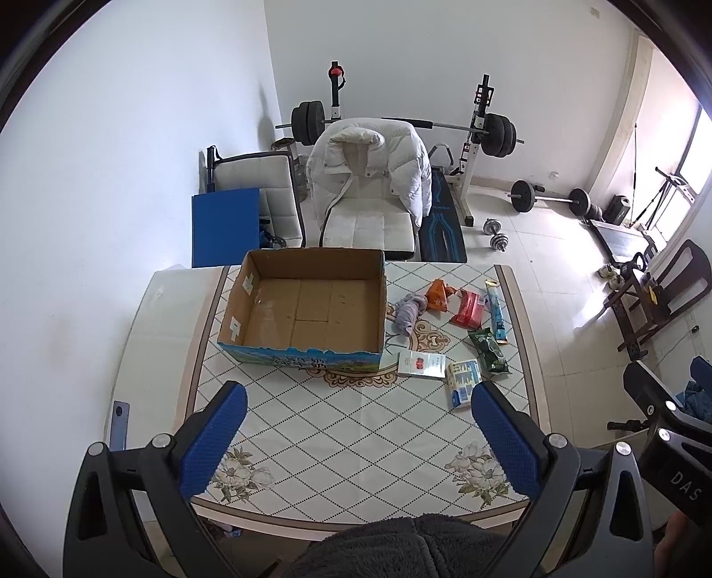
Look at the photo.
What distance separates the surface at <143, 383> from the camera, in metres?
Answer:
about 0.550 metres
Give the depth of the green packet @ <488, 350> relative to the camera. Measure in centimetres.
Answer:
about 56.0 centimetres
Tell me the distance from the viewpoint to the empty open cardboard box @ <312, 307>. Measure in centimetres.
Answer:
about 66.4 centimetres
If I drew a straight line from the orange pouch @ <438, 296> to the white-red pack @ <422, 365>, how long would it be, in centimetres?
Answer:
about 17.2 centimetres
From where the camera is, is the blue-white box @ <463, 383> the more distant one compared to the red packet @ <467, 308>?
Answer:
no
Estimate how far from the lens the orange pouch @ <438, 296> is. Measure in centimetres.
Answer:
about 63.4 centimetres
